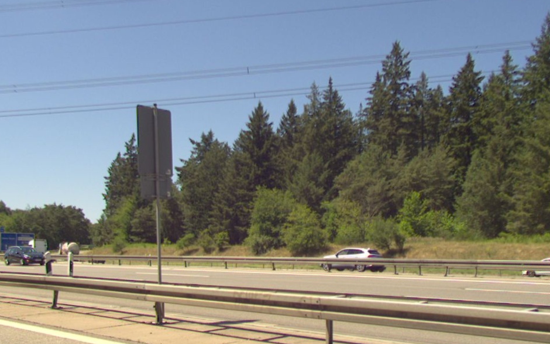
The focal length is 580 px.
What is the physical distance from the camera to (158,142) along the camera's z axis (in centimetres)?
1103

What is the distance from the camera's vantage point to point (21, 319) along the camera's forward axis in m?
11.5

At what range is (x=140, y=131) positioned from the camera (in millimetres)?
10751

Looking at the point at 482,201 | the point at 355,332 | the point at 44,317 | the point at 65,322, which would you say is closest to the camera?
the point at 355,332

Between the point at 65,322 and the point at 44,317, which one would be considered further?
the point at 44,317

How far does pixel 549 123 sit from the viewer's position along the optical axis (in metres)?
73.0

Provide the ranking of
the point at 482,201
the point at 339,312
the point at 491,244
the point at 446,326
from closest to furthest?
the point at 446,326, the point at 339,312, the point at 491,244, the point at 482,201

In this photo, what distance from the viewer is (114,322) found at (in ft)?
35.4

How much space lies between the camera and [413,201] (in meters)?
79.6

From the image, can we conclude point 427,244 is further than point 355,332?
Yes

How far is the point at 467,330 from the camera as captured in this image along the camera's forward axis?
21.1 ft

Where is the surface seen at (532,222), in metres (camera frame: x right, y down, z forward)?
(30.71, 6.03, 71.50)

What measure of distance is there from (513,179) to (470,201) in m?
7.38

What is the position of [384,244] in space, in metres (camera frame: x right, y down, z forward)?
(12.69, 8.29, 68.36)

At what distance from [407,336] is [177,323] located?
417 cm

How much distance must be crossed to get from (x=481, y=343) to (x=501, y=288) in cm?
1171

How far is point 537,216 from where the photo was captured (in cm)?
7300

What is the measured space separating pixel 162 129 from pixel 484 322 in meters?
6.99

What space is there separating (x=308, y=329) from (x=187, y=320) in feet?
8.73

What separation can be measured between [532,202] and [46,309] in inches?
2702

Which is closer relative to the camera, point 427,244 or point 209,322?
point 209,322

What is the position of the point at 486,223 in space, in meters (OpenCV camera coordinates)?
(27.68, 6.70, 78.18)

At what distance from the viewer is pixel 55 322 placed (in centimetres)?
1099
